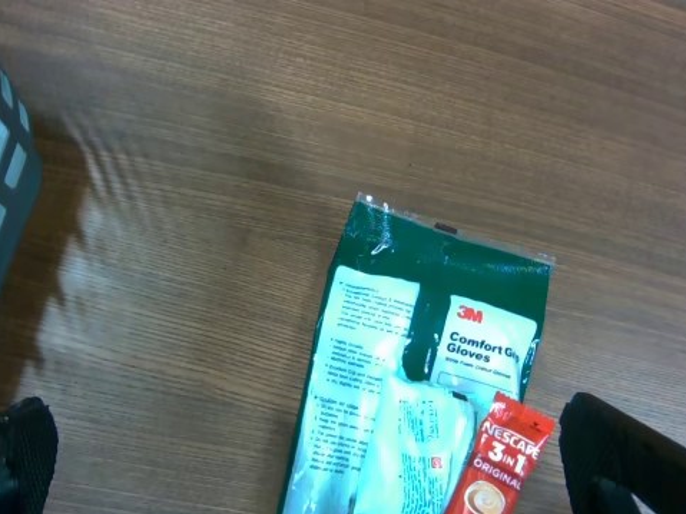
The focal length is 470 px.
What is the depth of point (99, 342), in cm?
26.6
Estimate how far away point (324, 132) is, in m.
0.315
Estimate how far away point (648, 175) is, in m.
0.344
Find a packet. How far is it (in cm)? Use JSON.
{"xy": [516, 430], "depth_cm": 23.3}
